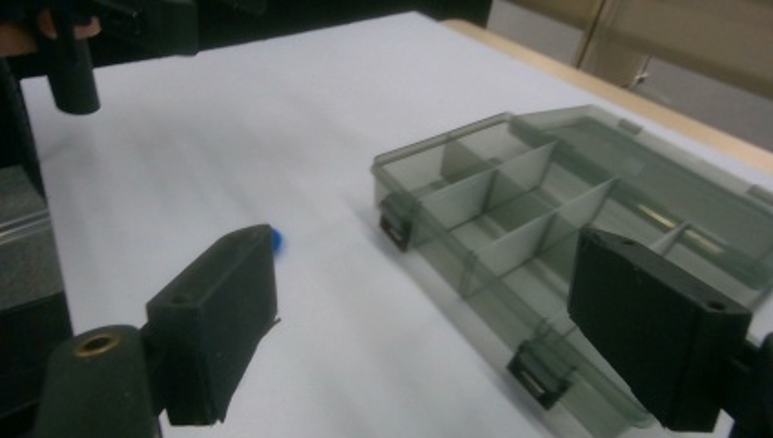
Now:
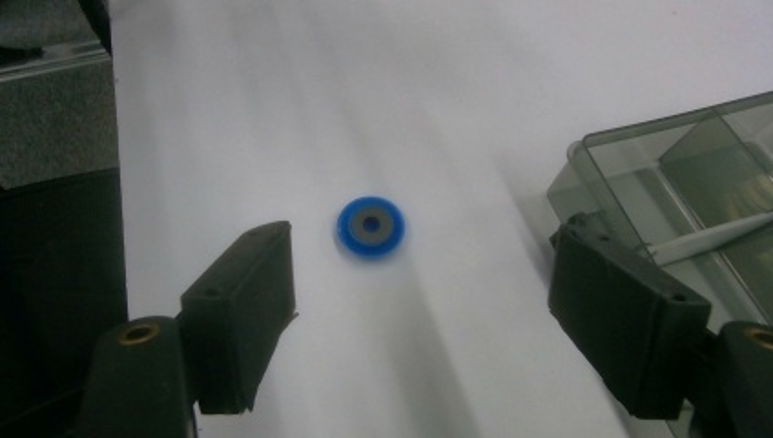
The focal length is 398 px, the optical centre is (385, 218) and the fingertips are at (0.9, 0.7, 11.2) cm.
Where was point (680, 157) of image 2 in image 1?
[454, 171]
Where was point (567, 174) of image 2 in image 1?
[379, 187]
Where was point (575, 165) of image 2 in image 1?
[380, 179]
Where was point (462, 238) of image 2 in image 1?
[323, 240]
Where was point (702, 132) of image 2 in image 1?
[454, 151]
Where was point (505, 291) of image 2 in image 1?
[359, 263]
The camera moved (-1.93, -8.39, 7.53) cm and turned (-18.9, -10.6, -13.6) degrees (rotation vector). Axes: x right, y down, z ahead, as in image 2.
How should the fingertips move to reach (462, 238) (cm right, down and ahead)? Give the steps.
Same point in image 1: (323, 240)
Lens distortion: small
With the camera's turn undone = (323, 240) rotated by (18.9, 10.6, 13.6) degrees = (409, 100)
Shift in y = 100 - 238 = -138 px
Pixels from centre = 100 - 218 = -118 px
Depth = (focal length * move down - pixels from centre * move ahead) / shift = (398 * (-8.39) - (-118) * 7.53) / (-138) = (-3339.22 - (-888.54)) / (-138) = -2450.68 / (-138) = 17.8 cm
Right of the camera = (x - centre x) * depth / focal length = (462 - 385) * 17.8 / 398 = 3.4 cm
Down from the camera = (y - centre y) * depth / focal length = (238 - 218) * 17.8 / 398 = 0.9 cm
Offset = (right, down, depth) - fingertips = (3.4, 0.9, 17.8) - (0.9, 0.7, 11.2) = (2.5, 0.2, 6.6) cm
Between the fingers? no
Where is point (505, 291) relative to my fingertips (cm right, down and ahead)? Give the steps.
Same point in image 1: (359, 263)
Lens distortion: small
With the camera's turn undone = (359, 263) rotated by (18.9, 10.6, 13.6) degrees = (439, 132)
Shift in y = 132 - 291 = -159 px
Pixels from centre = 132 - 218 = -86 px
Depth = (focal length * move down - pixels from centre * move ahead) / shift = (398 * (-8.39) - (-86) * 7.53) / (-159) = (-3339.22 - (-647.58)) / (-159) = -2691.64 / (-159) = 16.9 cm
Right of the camera = (x - centre x) * depth / focal length = (505 - 385) * 16.9 / 398 = 5.1 cm
Down from the camera = (y - centre y) * depth / focal length = (291 - 218) * 16.9 / 398 = 3.1 cm
Offset = (right, down, depth) - fingertips = (5.1, 3.1, 16.9) - (0.9, 0.7, 11.2) = (4.2, 2.4, 5.7) cm
Between the fingers? no
